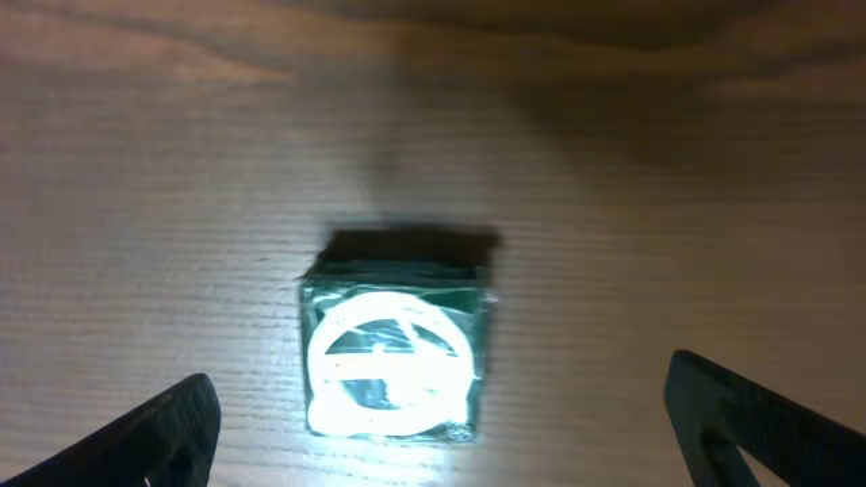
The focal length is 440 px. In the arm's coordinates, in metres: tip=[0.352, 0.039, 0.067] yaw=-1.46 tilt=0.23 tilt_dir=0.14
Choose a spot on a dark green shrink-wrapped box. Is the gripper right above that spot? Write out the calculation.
Dark green shrink-wrapped box: pixel (395, 283)
Going straight down, the gripper lands at: (430, 317)
Gap right in the picture ≈ -0.012 m
Gap up in the picture ≈ 0.010 m
Picture right, in the arm's axes = (cos(yaw), sin(yaw)) = (cos(-1.46), sin(-1.46)) = (0.111, -0.994)
Picture up, in the arm's axes = (-sin(yaw), cos(yaw)) = (0.994, 0.111)
Move = gap right · picture right + gap up · picture up = -0.012 · (0.111, -0.994) + 0.010 · (0.994, 0.111) = (0.009, 0.013) m
New position = tip + move = (0.352, 0.039) + (0.009, 0.013) = (0.361, 0.052) m
Distance to move = √(0.009² + 0.013²) = 0.016 m
Lined up (within 0.02 m)? 0.016 < 0.02, so yes
